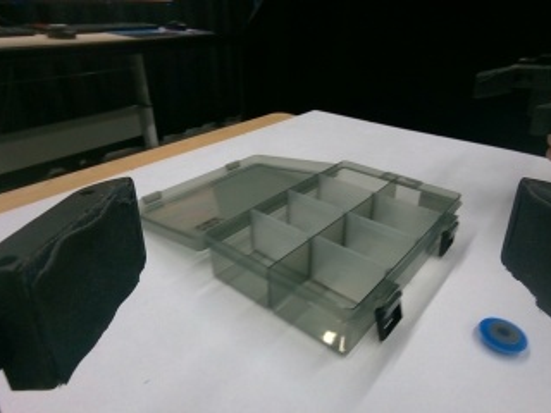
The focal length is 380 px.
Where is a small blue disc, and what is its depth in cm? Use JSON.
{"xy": [501, 336], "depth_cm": 24.2}
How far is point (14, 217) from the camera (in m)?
0.373
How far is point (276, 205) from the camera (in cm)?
34.6
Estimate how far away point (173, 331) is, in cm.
25.0
